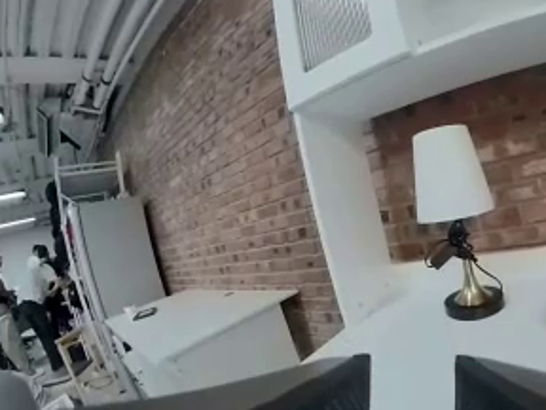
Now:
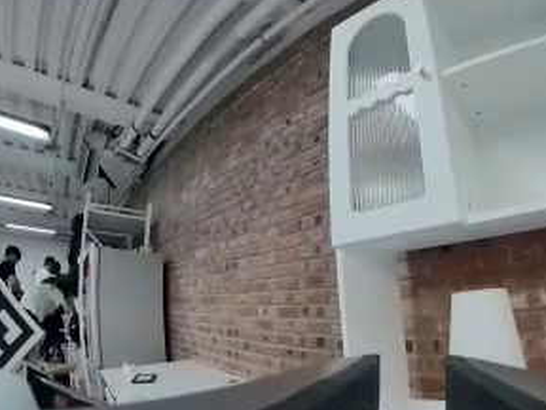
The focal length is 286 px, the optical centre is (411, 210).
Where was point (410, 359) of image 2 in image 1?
[387, 229]
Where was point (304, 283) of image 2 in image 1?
[277, 179]
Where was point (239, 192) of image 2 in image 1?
[201, 109]
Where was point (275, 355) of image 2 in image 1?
[263, 258]
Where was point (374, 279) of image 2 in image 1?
[340, 150]
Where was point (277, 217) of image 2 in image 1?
[241, 121]
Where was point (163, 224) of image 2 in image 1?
[135, 169]
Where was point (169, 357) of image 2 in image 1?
[168, 292]
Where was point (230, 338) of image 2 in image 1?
[219, 255]
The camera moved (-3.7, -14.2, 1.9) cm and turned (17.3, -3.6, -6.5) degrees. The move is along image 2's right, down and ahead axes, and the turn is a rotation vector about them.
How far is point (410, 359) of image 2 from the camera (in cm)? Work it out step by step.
Match in image 1: (387, 229)
Lens distortion: too large to triangulate
Estimated depth ≈ 84.6 cm
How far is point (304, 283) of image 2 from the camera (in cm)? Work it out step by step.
Match in image 1: (277, 179)
Lens distortion: too large to triangulate
Estimated depth ≈ 111.4 cm
